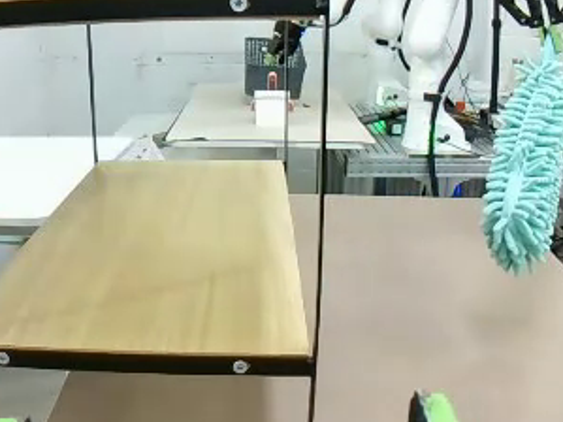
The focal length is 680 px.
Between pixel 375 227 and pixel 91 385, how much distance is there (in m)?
0.54

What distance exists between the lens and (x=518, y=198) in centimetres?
65.9

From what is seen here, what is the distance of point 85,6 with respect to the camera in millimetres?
282

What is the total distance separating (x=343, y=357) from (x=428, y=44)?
1.58m

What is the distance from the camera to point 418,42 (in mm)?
2042

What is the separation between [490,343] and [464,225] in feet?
1.20

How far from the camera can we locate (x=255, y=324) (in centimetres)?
36.8

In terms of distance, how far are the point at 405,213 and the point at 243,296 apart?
699 mm

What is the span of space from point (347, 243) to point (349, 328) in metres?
0.24

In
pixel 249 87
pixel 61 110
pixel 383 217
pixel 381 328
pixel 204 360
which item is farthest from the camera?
pixel 61 110

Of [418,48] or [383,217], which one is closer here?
[383,217]

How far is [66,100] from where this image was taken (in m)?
3.46

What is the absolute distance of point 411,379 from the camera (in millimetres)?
613

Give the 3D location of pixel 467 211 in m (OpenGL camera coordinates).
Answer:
(0.304, -0.001, -1.084)

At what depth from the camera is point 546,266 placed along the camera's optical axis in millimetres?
877

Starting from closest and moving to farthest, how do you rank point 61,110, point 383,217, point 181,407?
point 181,407, point 383,217, point 61,110

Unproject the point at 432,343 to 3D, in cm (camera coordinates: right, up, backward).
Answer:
(15.6, -13.3, -67.7)

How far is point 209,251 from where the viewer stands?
0.47 metres

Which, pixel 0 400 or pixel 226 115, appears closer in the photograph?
pixel 0 400

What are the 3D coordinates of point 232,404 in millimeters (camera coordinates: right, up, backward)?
(-39, -166, -570)

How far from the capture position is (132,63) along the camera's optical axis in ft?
11.24

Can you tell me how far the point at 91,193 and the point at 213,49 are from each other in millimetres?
2978

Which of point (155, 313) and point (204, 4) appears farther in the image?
point (155, 313)
